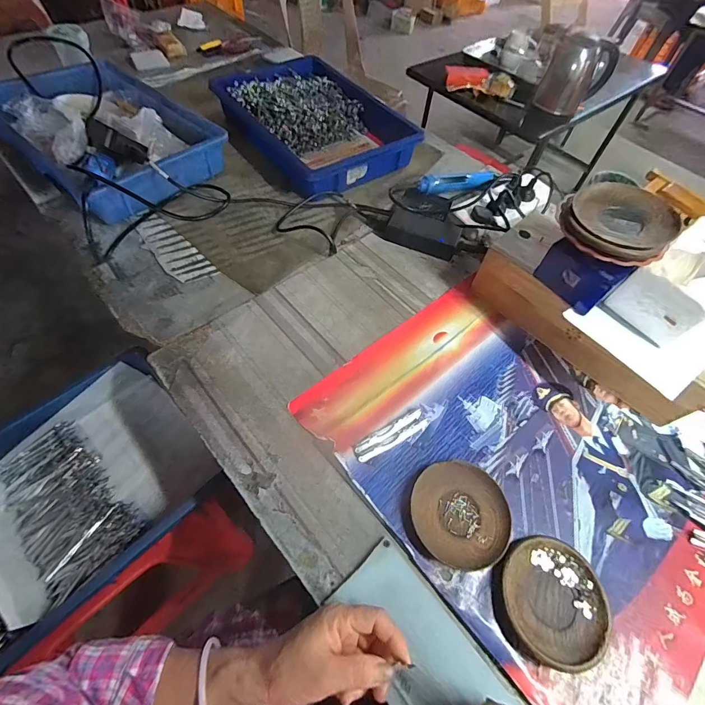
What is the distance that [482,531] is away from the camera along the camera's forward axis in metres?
0.427

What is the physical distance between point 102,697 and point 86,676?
24 mm

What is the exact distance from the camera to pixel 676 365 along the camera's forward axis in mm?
457

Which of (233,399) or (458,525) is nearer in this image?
(458,525)

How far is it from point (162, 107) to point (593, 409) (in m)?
0.986

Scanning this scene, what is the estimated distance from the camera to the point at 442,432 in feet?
1.628

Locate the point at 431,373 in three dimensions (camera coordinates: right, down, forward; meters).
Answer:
(0.116, 0.031, 0.543)

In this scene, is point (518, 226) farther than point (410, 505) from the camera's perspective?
Yes

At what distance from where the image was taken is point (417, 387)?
0.529 m

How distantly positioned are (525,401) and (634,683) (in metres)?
0.307

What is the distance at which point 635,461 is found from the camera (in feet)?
1.619

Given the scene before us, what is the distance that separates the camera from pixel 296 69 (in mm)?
885

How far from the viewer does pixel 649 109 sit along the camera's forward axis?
2.062m

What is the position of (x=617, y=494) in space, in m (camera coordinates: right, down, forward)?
(0.337, 0.180, 0.470)

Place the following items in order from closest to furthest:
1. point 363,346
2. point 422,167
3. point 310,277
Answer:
point 363,346
point 310,277
point 422,167

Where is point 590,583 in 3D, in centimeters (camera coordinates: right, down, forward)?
(25.7, 24.9, 39.9)

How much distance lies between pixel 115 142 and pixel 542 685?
946mm

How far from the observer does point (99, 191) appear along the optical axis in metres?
0.589

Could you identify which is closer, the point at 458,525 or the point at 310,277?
the point at 458,525

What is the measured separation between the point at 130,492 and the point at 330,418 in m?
0.345

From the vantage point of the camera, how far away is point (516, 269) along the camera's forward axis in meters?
0.544

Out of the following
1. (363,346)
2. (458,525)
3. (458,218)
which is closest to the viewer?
(458,525)

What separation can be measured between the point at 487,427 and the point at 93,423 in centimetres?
62.4
